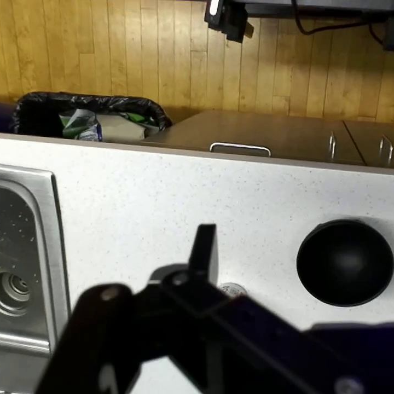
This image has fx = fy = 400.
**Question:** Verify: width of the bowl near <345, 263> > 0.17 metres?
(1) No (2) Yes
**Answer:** (1)

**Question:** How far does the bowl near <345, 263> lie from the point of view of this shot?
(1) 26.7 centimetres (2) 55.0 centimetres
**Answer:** (2)

